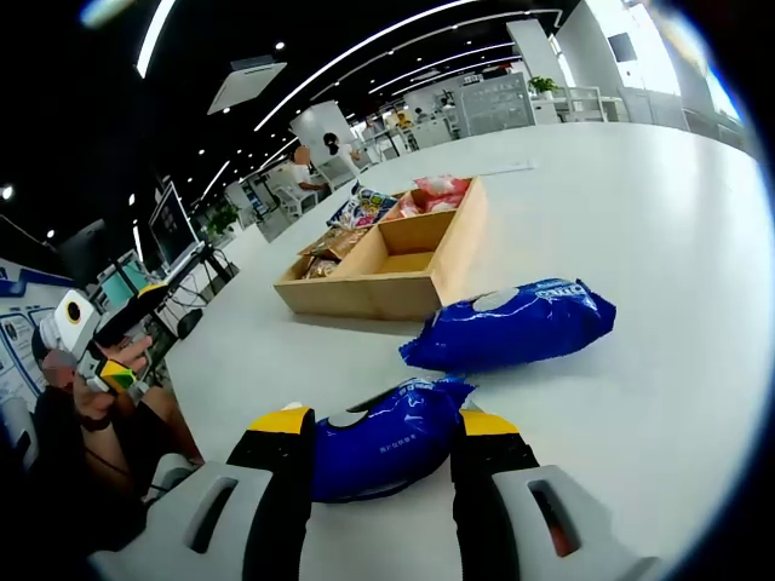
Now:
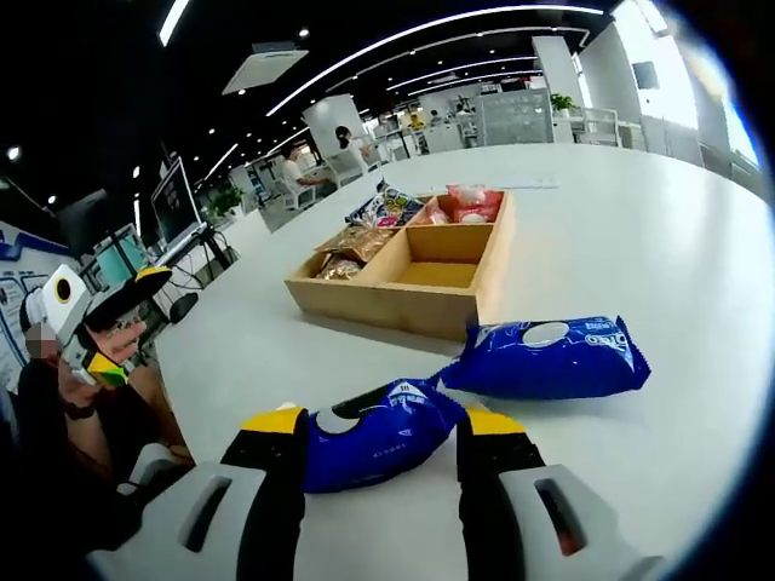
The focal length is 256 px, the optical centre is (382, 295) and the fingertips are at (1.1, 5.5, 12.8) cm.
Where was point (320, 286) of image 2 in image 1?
[301, 286]
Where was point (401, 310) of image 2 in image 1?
[373, 299]
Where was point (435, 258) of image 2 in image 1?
[409, 248]
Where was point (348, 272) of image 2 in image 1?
[326, 271]
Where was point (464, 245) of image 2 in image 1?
[432, 232]
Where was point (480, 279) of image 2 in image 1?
[437, 260]
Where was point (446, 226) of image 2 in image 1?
[414, 218]
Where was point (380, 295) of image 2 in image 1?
[352, 288]
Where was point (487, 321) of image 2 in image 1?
[451, 299]
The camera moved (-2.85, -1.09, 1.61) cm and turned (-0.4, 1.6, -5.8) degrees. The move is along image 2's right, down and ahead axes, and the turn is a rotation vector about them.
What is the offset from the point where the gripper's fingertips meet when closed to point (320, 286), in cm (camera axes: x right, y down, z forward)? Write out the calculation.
Same point in image 1: (301, 286)
Lens distortion: small
Corrected for the turn = (301, 286) rotated by (0.4, -1.6, 5.8) degrees = (294, 276)
Shift in x = 294 - 320 = -26 px
Pixels from centre = 294 - 382 = -88 px
Depth = (focal length × move right - pixels from centre × move ahead) / shift = (256 × (-2.85) - (-88) × 1.61) / (-26) = (-729.6 - (-141.68)) / (-26) = -587.92 / (-26) = 22.6 cm
Right of the camera = (x - centre x) × depth / focal length = (320 - 382) × 22.6 / 256 = -5.5 cm
Down from the camera = (y - centre y) × depth / focal length = (286 - 295) × 22.6 / 256 = -0.8 cm
From the fingertips = (right, down, depth) - fingertips = (-5.5, -0.8, 22.6) - (1.1, 5.5, 12.8) = (-6.6, -6.3, 9.8) cm
Between the fingers? no
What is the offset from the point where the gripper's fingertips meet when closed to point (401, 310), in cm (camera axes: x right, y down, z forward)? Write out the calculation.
Same point in image 1: (373, 299)
Lens distortion: small
Corrected for the turn = (373, 299) rotated by (0.4, -1.6, 5.8) degrees = (366, 296)
Shift in x = 366 - 401 = -35 px
Pixels from centre = 366 - 382 = -16 px
Depth = (focal length × move right - pixels from centre × move ahead) / shift = (256 × (-2.85) - (-16) × 1.61) / (-35) = (-729.6 - (-25.76)) / (-35) = -703.84 / (-35) = 20.1 cm
Right of the camera = (x - centre x) × depth / focal length = (401 - 382) × 20.1 / 256 = 1.5 cm
Down from the camera = (y - centre y) × depth / focal length = (310 - 295) × 20.1 / 256 = 1.2 cm
From the fingertips = (right, down, depth) - fingertips = (1.5, 1.2, 20.1) - (1.1, 5.5, 12.8) = (0.4, -4.3, 7.3) cm
Between the fingers? no
